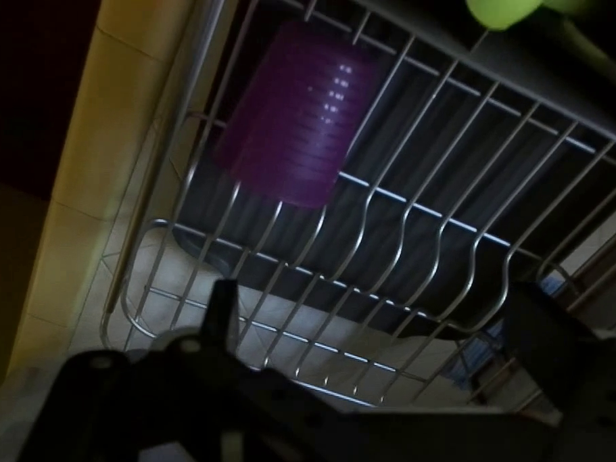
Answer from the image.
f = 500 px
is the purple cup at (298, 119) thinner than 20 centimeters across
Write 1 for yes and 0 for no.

1

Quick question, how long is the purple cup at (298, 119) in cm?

10.8 centimeters

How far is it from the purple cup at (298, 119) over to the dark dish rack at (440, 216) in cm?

14.2 centimeters

